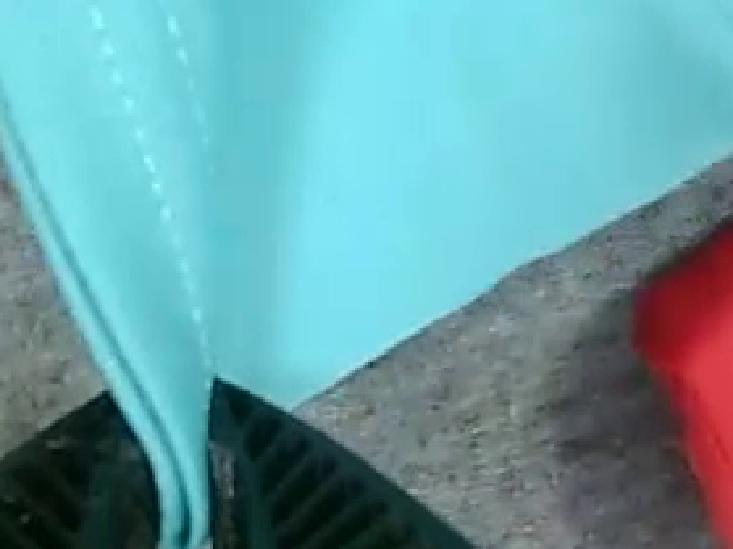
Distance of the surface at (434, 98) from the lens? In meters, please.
0.173 meters

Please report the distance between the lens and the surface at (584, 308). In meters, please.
0.205 meters

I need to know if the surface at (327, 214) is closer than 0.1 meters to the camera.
no

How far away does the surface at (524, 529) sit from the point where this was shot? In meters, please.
0.222 meters

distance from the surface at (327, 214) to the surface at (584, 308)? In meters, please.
0.056 meters

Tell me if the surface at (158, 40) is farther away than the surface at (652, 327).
no

